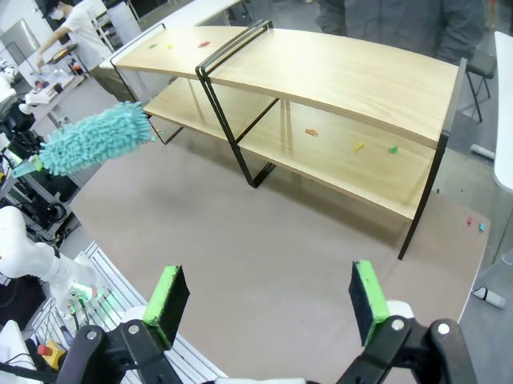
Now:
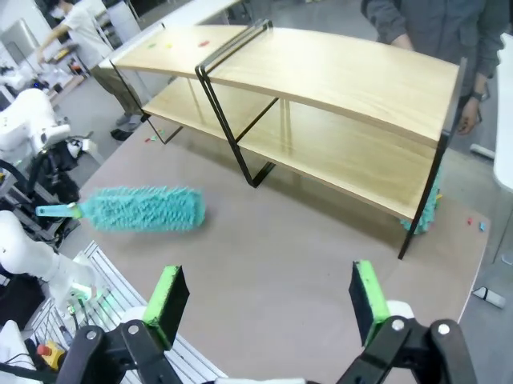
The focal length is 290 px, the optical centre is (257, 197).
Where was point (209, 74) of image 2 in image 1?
[209, 75]
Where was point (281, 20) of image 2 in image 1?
[281, 21]
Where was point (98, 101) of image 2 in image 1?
[98, 101]
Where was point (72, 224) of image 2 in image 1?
[73, 224]
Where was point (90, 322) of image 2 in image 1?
[91, 322]
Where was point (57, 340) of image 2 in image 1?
[57, 340]
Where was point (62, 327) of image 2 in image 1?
[62, 327]
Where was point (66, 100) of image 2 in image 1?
[66, 100]
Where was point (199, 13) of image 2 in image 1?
[200, 13]
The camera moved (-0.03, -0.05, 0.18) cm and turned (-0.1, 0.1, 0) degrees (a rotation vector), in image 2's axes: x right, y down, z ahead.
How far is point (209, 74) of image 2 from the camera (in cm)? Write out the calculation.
In image 1: (209, 75)
Lens distortion: too large to triangulate
Estimated depth ≈ 48.3 cm
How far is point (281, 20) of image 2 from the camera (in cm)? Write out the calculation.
In image 1: (281, 21)
Lens distortion: too large to triangulate
Estimated depth ≈ 292.3 cm
